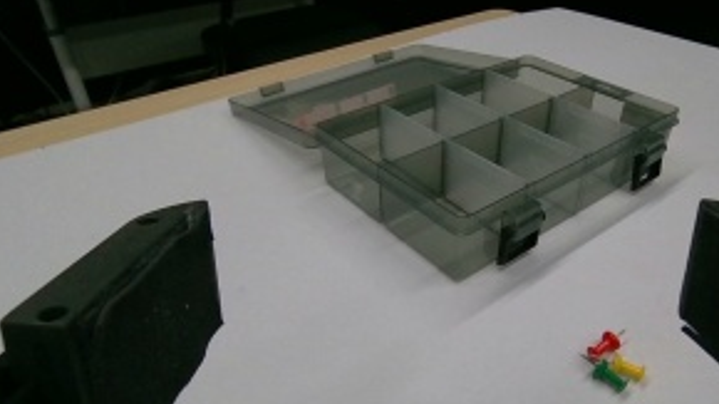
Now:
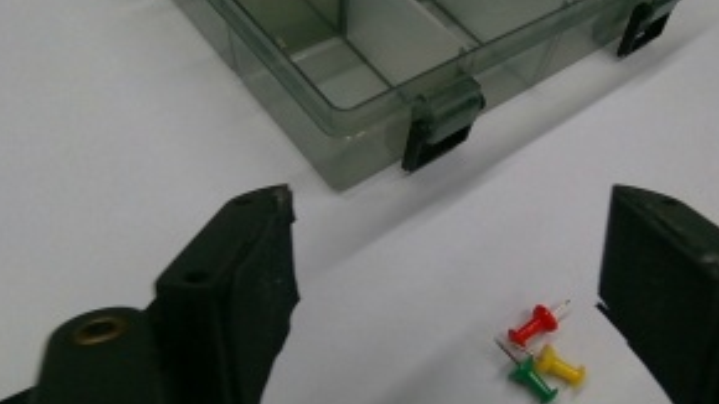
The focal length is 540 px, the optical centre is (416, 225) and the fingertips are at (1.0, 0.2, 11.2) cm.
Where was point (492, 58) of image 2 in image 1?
[546, 187]
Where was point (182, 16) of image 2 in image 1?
[340, 196]
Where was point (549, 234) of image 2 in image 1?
[606, 294]
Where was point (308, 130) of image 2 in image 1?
[436, 242]
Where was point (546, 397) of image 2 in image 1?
[620, 386]
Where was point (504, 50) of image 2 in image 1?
[553, 184]
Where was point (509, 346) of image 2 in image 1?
[590, 357]
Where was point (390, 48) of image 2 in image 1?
[477, 196]
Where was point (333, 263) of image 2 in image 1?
[460, 322]
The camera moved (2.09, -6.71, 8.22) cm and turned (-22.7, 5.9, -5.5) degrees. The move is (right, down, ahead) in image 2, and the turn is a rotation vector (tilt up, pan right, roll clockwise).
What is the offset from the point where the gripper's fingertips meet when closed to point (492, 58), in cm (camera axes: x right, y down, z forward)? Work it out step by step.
In image 1: (546, 187)
Lens distortion: small
With the camera's turn undone = (546, 187) rotated by (22.7, -5.9, 5.5) degrees = (513, -31)
Parallax in y = -31 - 58 = -89 px
Pixels from centre = -31 - 225 = -256 px
Depth = (focal length * move down - pixels from centre * move ahead) / parallax = (540 * (-6.71) - (-256) * 8.22) / (-89) = (-3623.4 - (-2104.32)) / (-89) = -1519.08 / (-89) = 17.1 cm
Right of the camera = (x - centre x) * depth / focal length = (492 - 416) * 17.1 / 540 = 2.4 cm
Down from the camera = (y - centre y) * depth / focal length = (58 - 225) * 17.1 / 540 = -5.3 cm
From the fingertips = (right, down, depth) - fingertips = (2.4, -5.3, 17.1) - (1.0, 0.2, 11.2) = (1.4, -5.5, 5.9) cm
Between the fingers? no
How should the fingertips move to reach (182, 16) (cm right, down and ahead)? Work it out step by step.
In image 1: (340, 196)
Lens distortion: small
With the camera's turn undone = (340, 196) rotated by (22.7, -5.9, 5.5) degrees = (284, -50)
Parallax in x = 284 - 182 = 102 px
Pixels from centre = 284 - 416 = -132 px
Depth = (focal length * move right - pixels from centre * move ahead) / parallax = (540 * 2.09 - (-132) * 8.22) / 102 = (1128.6 - (-1085.04)) / 102 = 2213.64 / 102 = 21.7 cm
Right of the camera: about -9.6 cm
Down from the camera: about -8.5 cm
From the fingertips = (right, down, depth) - fingertips = (-9.6, -8.5, 21.7) - (1.0, 0.2, 11.2) = (-10.6, -8.7, 10.5) cm
Between the fingers? no
